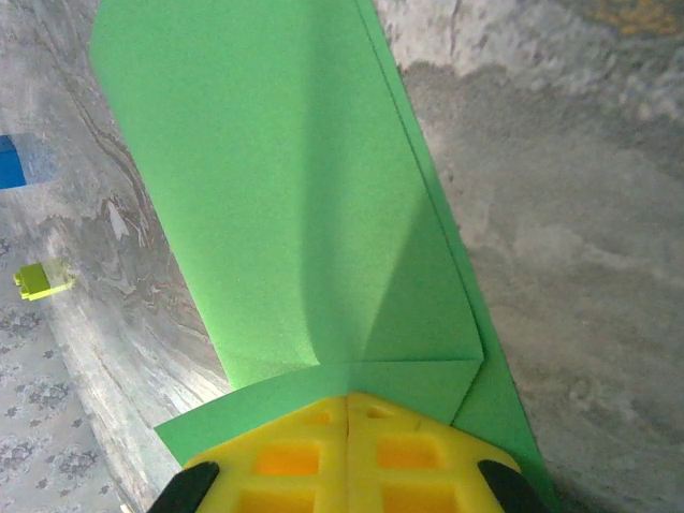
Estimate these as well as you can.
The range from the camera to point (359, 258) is 78 mm.
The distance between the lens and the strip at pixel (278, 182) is 89 mm.
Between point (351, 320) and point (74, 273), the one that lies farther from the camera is point (74, 273).
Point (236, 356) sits 134 mm from the camera.
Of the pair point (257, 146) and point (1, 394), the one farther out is point (1, 394).
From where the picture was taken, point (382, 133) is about 65 mm away.
